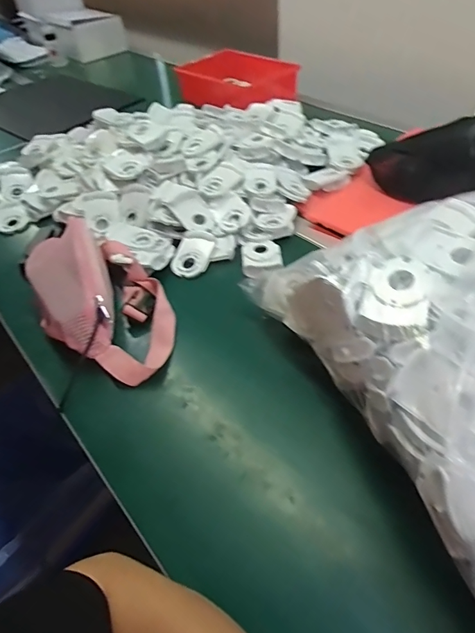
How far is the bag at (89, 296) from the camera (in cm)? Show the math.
Edges: (28, 253), (174, 347)
Physical size ≈ 23.8 cm
Size in the image = √((174 - 28)² + (347 - 253)²) = 174 px
Focal length ≈ 410 px
Depth = focal length × physical size / size in the image = 410 × 23.8 / 174 = 56.1 cm
